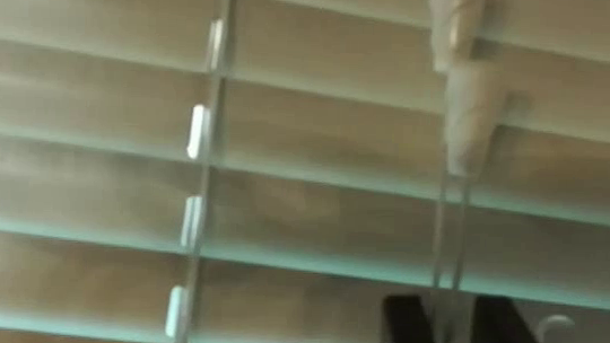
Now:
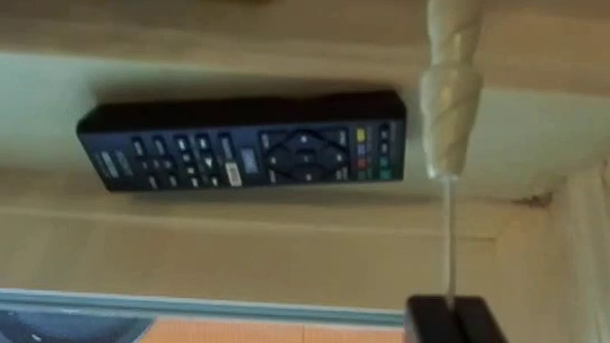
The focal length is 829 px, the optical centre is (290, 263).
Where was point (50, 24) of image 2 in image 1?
out of view
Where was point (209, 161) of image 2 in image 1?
out of view
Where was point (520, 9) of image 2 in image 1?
out of view
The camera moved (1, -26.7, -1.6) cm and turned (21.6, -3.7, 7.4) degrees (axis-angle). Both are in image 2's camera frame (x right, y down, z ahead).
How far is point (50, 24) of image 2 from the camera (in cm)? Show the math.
Match in image 1: out of view, so can't triangulate
Estimated depth ≈ 32.4 cm
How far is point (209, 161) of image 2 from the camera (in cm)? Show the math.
Match in image 1: out of view, so can't triangulate
Estimated depth ≈ 34.5 cm
